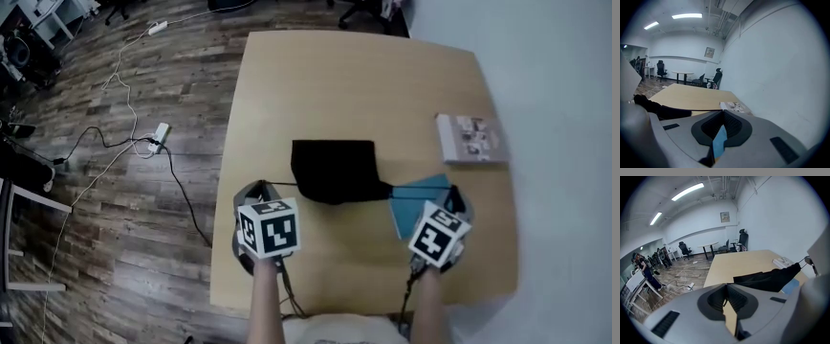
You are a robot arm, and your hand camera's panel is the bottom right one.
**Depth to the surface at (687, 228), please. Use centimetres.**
around 226.8 centimetres

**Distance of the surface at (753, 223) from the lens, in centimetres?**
around 110.4 centimetres

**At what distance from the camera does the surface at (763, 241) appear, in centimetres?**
around 89.0 centimetres

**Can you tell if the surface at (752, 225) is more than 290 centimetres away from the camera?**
no

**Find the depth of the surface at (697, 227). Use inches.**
around 91.6 inches

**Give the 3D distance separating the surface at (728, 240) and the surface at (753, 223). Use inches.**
around 48.0 inches

